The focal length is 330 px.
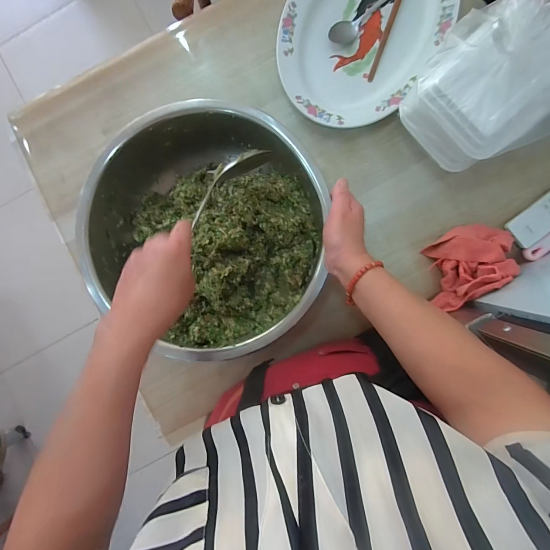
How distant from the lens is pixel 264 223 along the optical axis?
18.06 inches

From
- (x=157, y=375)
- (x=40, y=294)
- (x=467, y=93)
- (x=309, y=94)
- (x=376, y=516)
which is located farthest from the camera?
(x=40, y=294)

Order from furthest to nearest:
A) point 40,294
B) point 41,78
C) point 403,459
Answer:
point 40,294
point 41,78
point 403,459

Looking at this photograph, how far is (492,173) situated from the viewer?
0.521 metres

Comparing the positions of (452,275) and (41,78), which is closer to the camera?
(452,275)

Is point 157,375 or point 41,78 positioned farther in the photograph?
point 41,78

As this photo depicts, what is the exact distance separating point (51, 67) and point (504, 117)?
5.943ft

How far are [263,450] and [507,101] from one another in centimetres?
46.9

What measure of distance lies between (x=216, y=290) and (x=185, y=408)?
0.217 metres

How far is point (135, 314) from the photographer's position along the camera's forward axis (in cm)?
28.9

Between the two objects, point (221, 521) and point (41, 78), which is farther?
point (41, 78)

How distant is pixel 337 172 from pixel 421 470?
0.451 m

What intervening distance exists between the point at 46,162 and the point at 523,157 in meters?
0.796

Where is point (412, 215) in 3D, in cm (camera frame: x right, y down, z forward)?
(23.1, -10.3, 54.5)

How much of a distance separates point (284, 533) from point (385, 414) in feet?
0.317

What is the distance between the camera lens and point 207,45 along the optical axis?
55.3 cm

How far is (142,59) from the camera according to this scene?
0.560 meters

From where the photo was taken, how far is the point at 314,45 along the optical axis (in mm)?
517

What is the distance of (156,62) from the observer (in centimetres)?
56.0

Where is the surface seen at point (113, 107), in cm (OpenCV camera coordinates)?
(-27.8, -29.2, 55.8)

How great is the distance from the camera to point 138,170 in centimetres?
50.3

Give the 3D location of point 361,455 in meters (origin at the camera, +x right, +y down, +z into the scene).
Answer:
(0.058, 0.117, 0.226)

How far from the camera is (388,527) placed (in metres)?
0.183
